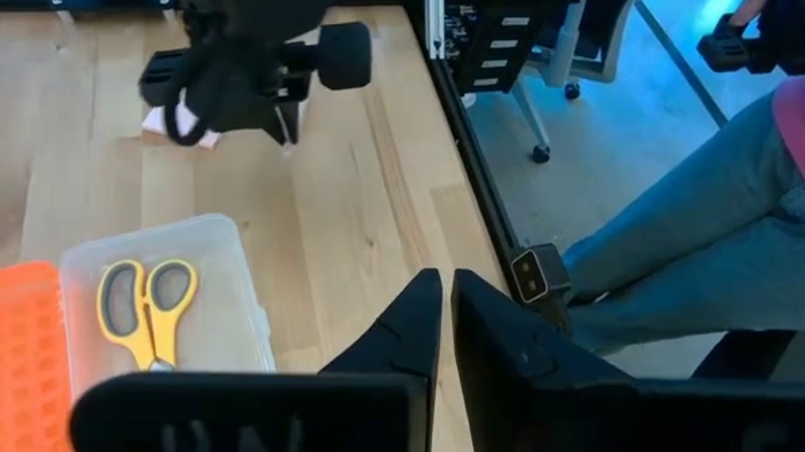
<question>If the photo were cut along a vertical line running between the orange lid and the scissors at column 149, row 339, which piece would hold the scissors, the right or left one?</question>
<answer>right</answer>
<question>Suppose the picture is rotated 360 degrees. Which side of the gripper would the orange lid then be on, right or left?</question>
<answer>left</answer>
